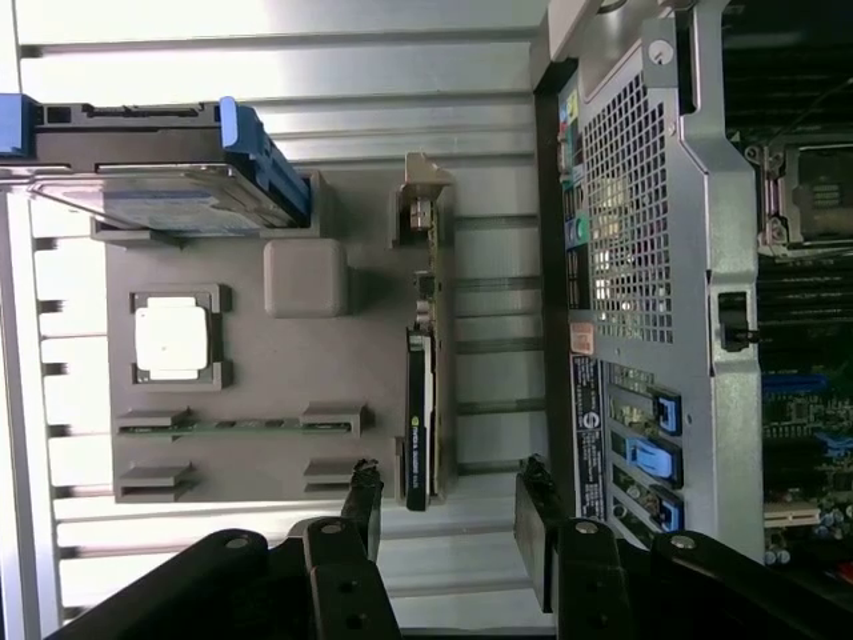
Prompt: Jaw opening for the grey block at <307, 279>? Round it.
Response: 0.03 m

